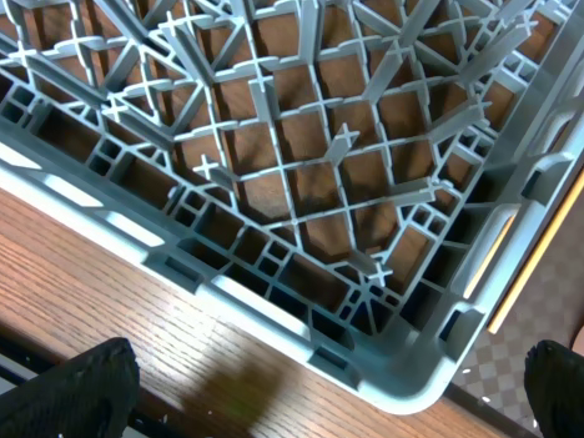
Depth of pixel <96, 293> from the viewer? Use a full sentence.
From the viewpoint of this photo, pixel <96, 293> is 30.2 cm away.
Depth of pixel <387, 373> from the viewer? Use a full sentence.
From the viewpoint of this photo, pixel <387, 373> is 22.6 cm away.
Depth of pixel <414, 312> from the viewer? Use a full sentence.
From the viewpoint of this photo, pixel <414, 312> is 27.9 cm away.
